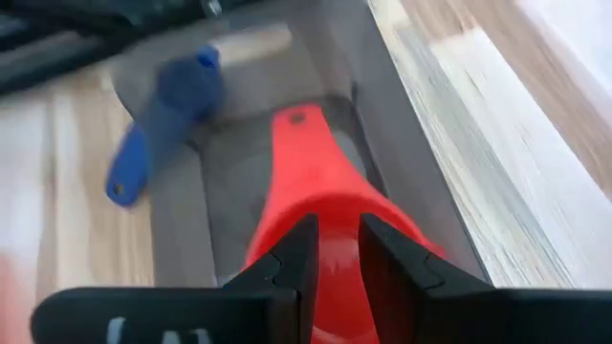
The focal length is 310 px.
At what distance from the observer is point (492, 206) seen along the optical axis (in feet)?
0.63

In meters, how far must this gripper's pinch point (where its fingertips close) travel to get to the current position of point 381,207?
0.03

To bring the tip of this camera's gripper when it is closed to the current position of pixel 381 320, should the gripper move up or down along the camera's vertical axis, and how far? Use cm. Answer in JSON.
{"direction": "down", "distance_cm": 2.4}

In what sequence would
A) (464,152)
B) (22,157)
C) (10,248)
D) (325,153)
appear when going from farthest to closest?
1. (22,157)
2. (10,248)
3. (464,152)
4. (325,153)

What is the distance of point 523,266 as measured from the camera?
0.18m

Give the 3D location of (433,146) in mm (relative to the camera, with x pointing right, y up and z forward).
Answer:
(84, 17, 210)

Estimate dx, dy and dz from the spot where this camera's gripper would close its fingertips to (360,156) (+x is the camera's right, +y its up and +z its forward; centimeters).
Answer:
(2.4, 2.9, 10.5)

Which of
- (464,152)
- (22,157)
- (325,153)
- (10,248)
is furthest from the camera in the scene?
(22,157)

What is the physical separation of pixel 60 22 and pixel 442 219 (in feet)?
1.03

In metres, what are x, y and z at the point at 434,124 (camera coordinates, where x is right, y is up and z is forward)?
(0.087, 0.033, 0.215)

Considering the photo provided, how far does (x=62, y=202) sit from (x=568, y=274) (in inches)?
13.50

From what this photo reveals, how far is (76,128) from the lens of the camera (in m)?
0.26

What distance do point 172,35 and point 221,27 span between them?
1.84 inches

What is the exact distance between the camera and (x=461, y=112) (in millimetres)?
216

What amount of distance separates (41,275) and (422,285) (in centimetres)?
26.8

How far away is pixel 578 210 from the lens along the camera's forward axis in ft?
0.60

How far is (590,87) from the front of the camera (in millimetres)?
208

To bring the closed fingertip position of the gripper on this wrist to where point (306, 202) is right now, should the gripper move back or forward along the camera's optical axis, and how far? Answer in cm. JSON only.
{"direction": "forward", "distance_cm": 3.3}

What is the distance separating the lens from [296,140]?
16.8 cm

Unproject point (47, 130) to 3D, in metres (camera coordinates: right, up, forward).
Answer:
(-0.226, 0.035, 0.263)

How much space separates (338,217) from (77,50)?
0.28m

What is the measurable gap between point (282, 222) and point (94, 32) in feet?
0.80

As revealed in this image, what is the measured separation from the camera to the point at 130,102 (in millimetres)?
261

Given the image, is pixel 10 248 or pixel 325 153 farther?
pixel 10 248

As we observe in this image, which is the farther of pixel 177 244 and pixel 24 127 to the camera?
pixel 24 127

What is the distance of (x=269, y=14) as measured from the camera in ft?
0.90
